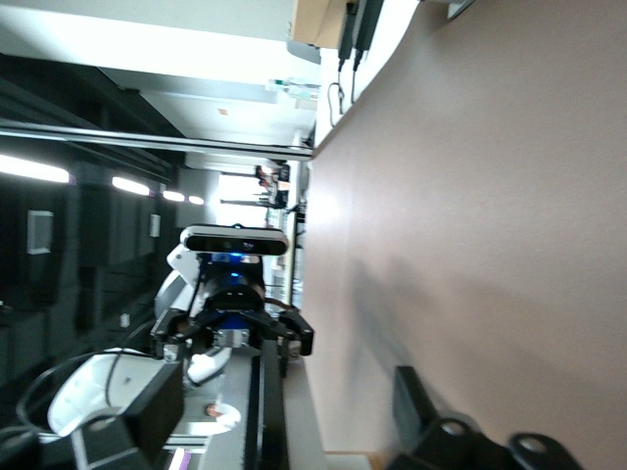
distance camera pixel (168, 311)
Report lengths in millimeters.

421 millimeters

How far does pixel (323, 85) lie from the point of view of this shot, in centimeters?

127.8 centimeters

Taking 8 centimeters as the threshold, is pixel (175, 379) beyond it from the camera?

yes

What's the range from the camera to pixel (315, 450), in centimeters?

25.8 centimeters

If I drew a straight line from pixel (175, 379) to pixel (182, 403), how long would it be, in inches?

0.6 inches

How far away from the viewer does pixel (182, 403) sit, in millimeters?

151 millimeters

